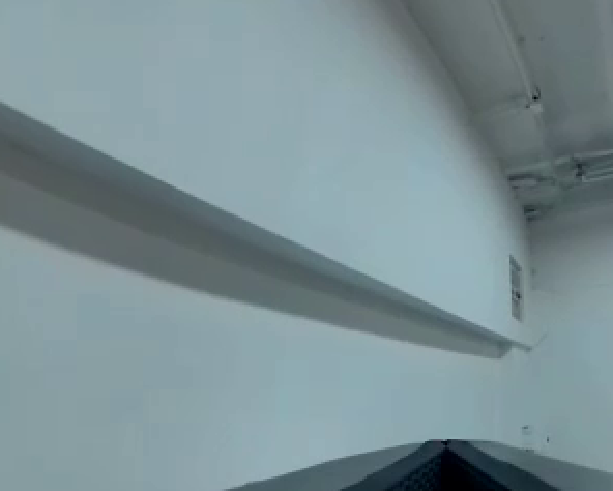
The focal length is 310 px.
### Do you think the point at (585, 164) or the point at (261, 438) is closer to the camera? Tell me briefly.
The point at (261, 438) is the nearer one.

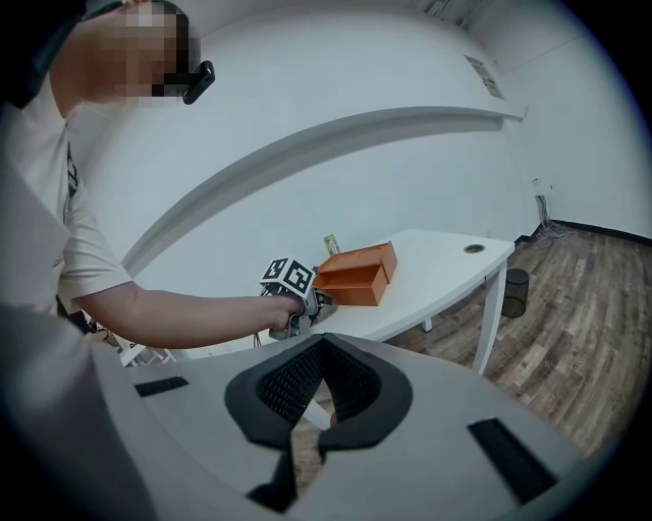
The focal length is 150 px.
### Do you think the point at (445, 152) or the point at (259, 122) is closer to the camera? Tell me briefly.
The point at (259, 122) is the nearer one.

